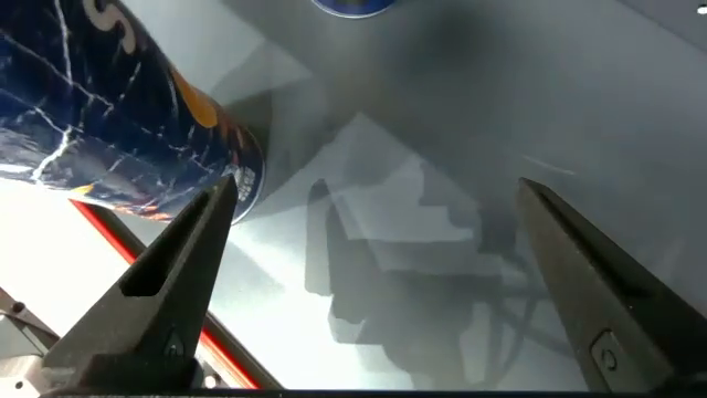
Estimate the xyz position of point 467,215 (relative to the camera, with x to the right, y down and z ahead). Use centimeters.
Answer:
(6.8, 1.0, 21.0)

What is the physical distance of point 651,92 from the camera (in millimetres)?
220

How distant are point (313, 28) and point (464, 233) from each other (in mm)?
158

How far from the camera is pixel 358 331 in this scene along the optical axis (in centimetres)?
20.2

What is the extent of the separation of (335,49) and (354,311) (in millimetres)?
159

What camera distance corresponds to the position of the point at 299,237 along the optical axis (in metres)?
0.210

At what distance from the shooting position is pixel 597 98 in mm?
219

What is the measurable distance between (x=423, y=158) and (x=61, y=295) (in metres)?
0.237

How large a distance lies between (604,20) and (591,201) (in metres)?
0.118

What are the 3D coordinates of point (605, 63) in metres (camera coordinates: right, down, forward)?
(0.159, -0.084, 0.223)

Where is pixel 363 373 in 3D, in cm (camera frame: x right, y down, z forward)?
(0.7, 9.6, 19.8)

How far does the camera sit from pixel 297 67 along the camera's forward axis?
0.224m

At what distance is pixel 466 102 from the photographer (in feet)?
0.722

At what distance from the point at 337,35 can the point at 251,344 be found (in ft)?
0.631

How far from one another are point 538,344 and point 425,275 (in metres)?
0.072

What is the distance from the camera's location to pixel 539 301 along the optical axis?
0.202 m

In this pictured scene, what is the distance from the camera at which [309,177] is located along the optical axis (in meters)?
0.214

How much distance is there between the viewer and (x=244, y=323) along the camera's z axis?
0.668ft
